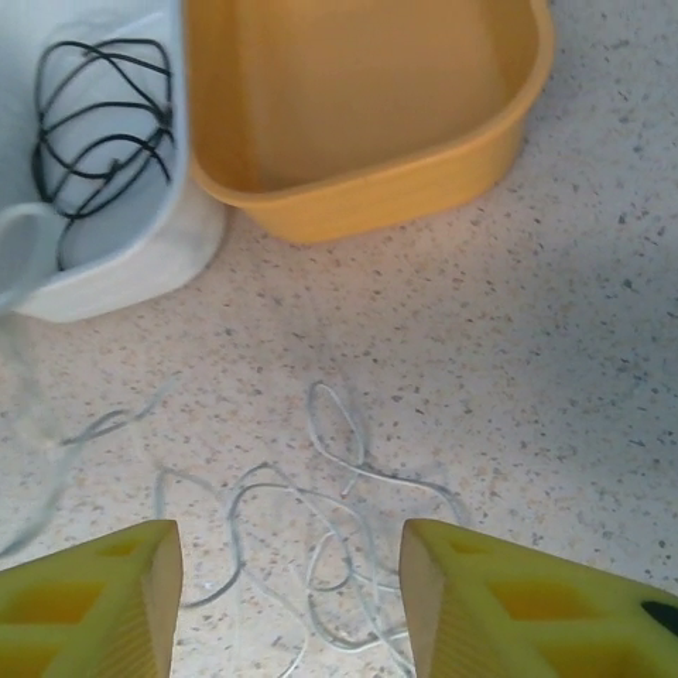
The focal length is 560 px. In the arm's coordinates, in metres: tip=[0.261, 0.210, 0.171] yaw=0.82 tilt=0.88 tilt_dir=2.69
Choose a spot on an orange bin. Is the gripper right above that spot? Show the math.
Orange bin: at (351, 116)
Spot straight below the gripper: (419, 554)
Offset right in the image ≈ -0.013 m
Offset up in the image ≈ 0.230 m
Image right, in the arm's axes = (cos(yaw), sin(yaw)) = (cos(0.82), sin(0.82)) = (0.682, 0.731)
Image up, in the arm's axes = (-sin(yaw), cos(yaw)) = (-0.731, 0.682)
Move = offset right × image right + offset up × image up = -0.013 × (0.682, 0.731) + 0.230 × (-0.731, 0.682) = (-0.177, 0.147) m
Goal = tip + move = (0.261, 0.210) + (-0.177, 0.147) = (0.084, 0.357) m
Distance to move = √((-0.177)² + 0.147²) = 0.230 m
Lined up (within 0.02 m)? 0.230 ≥ 0.02, so no
